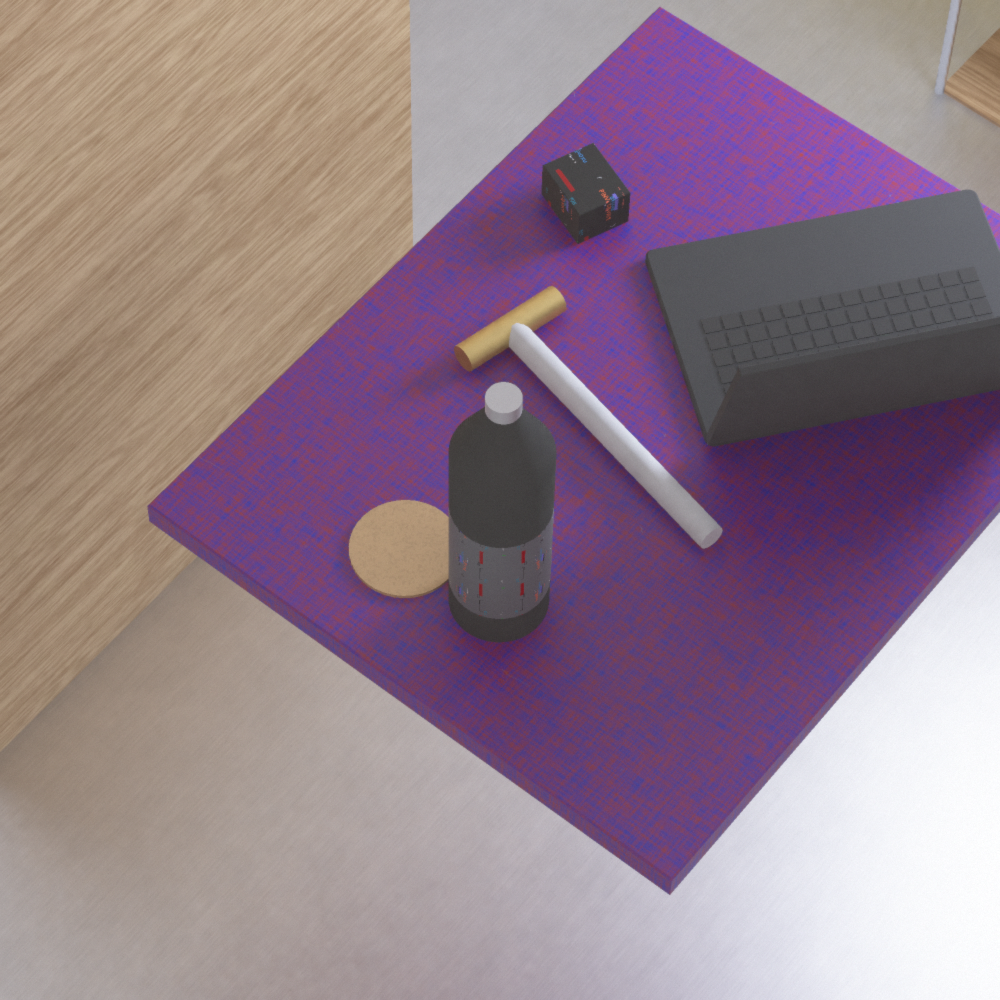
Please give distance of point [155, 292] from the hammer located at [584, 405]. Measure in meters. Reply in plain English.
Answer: It comes to 0.68 metres.
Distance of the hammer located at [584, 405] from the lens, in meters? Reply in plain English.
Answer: Looks like 3.05 metres.
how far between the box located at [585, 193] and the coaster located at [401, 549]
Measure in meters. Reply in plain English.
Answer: It's about 0.40 metres.
